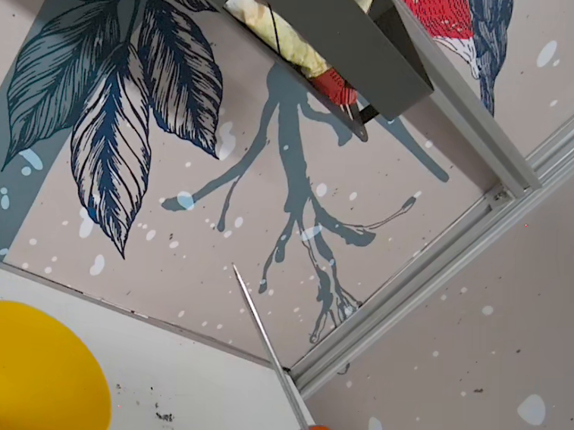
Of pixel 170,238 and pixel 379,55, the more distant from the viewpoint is pixel 170,238.
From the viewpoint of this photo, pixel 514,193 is 0.83 m away.
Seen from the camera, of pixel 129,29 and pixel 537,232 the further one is pixel 537,232.
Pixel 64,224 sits 0.55 m from the camera.
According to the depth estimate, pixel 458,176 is 0.81 m from the camera.
